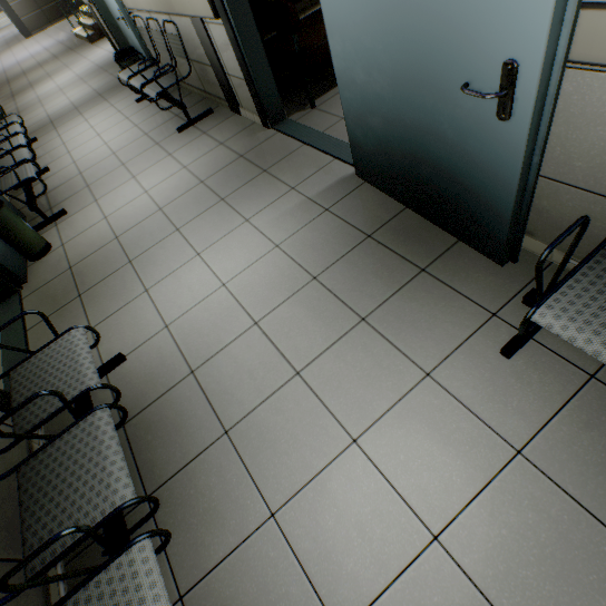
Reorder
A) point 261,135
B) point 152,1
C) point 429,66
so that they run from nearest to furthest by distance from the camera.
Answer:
point 429,66 < point 261,135 < point 152,1

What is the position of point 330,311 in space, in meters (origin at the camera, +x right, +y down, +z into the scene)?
(0.17, 0.05, 2.23)

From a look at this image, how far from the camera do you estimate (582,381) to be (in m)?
1.57

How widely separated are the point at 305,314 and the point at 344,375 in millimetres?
510

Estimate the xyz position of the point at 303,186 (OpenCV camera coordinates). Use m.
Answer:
(0.01, -1.02, 3.13)

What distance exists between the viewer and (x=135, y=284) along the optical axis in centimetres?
299

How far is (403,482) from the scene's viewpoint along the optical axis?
1548 mm

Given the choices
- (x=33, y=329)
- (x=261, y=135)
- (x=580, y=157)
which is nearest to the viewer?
(x=580, y=157)

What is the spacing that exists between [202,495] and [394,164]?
2257 millimetres

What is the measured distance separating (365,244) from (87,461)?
1980 millimetres

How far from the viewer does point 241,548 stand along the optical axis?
1590mm

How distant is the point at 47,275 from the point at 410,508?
370cm

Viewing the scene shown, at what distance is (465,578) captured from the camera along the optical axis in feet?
4.27

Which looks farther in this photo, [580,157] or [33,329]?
[33,329]

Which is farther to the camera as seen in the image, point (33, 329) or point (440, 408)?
point (33, 329)

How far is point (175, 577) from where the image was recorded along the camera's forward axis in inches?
63.0

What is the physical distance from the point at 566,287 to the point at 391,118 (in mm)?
1372

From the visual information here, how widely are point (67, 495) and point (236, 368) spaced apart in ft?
3.22

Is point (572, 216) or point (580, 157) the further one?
point (572, 216)

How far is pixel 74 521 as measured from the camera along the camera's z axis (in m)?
1.40

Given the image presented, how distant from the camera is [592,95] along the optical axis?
1.36 meters

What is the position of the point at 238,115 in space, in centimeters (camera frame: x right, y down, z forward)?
(-79, -232, 445)

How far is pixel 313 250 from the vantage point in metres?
2.61
